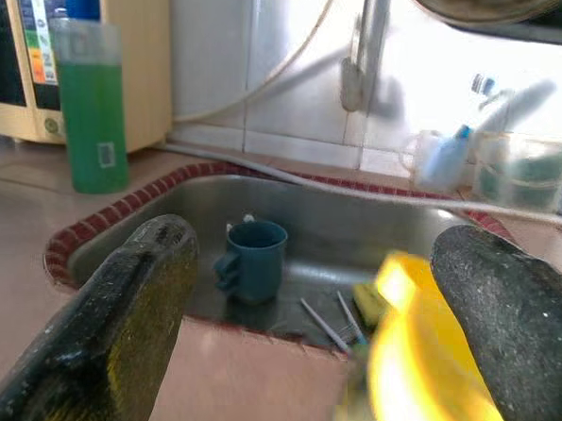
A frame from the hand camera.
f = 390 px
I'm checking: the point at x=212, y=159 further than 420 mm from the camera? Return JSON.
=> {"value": true}
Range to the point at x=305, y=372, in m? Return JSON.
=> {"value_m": 0.216}
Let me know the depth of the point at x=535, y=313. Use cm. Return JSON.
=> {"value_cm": 6.4}
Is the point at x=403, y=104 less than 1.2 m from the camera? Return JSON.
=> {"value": true}
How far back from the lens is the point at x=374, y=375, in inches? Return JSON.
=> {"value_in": 5.6}
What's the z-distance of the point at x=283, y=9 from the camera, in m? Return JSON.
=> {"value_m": 0.548}
